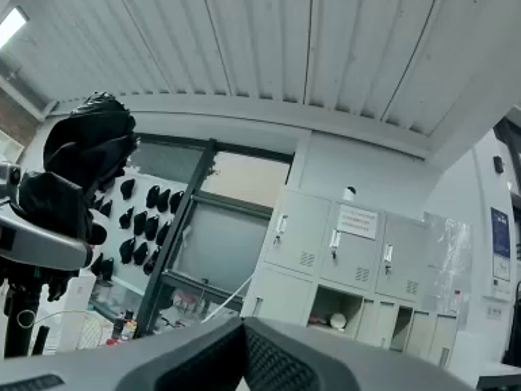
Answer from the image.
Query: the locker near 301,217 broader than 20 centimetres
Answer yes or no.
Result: yes
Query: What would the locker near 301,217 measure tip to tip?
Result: I'd say 39.2 centimetres.
